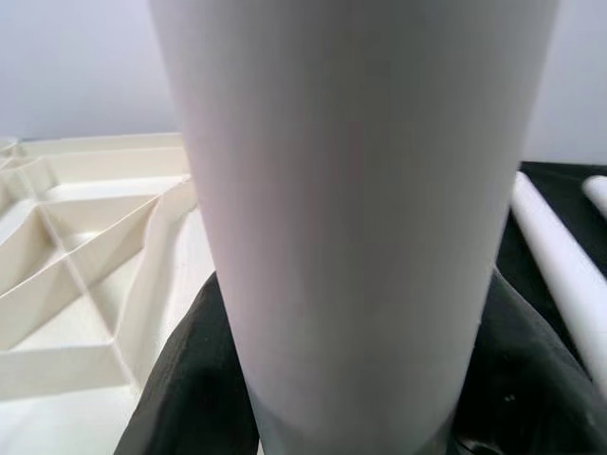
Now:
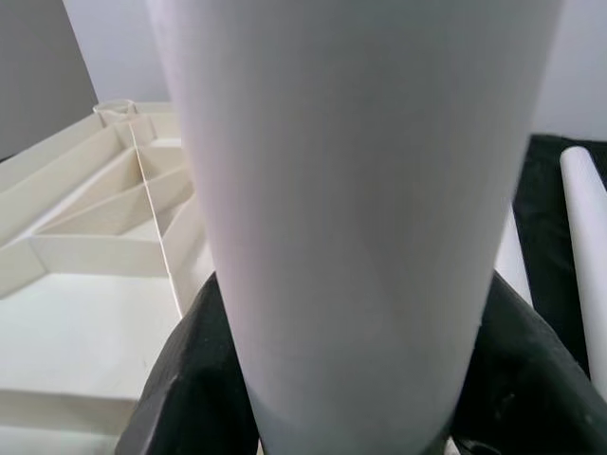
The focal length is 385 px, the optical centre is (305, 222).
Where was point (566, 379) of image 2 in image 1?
on the gripper
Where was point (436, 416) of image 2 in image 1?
on the gripper
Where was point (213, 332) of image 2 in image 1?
on the gripper
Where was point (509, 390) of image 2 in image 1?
on the gripper
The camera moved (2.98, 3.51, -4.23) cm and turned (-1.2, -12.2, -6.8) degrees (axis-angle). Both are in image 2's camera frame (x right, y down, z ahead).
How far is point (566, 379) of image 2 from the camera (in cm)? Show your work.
In image 1: it moves with the camera, so can't triangulate
Depth ≈ 5.5 cm
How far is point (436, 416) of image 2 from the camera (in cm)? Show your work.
In image 1: it moves with the camera, so can't triangulate
Depth ≈ 5.9 cm
